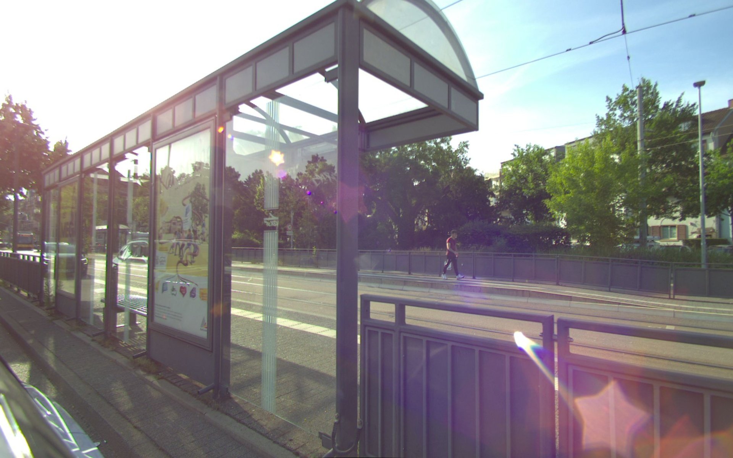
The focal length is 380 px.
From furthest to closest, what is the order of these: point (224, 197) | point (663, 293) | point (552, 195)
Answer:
1. point (552, 195)
2. point (663, 293)
3. point (224, 197)

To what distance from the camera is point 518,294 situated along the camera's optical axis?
1024 cm

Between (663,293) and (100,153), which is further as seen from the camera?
(663,293)

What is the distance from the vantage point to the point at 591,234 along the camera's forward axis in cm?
2100

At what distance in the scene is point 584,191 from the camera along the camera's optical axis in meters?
21.7

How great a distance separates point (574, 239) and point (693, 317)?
57.9 ft

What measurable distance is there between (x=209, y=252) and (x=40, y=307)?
684cm

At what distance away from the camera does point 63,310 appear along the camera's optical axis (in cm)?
607

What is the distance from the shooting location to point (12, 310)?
7429mm

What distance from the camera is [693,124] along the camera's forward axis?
114ft

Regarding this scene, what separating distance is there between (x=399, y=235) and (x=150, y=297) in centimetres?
2558

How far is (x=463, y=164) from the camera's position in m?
42.0

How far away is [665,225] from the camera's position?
42447 mm

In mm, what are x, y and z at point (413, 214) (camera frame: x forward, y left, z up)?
(32456, -4460, 1064)

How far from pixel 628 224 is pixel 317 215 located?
21.2m

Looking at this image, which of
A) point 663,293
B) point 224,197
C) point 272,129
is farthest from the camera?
point 663,293

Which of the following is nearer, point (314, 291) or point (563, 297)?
point (563, 297)

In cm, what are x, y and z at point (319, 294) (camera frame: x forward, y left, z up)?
(1210, 130, -205)

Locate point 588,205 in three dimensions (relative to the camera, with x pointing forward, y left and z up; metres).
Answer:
(20.89, -12.46, 1.20)

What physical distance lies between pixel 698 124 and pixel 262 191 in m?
45.5

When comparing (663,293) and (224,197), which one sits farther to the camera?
(663,293)

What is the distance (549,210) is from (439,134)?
28251 mm

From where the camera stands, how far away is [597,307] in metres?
8.92
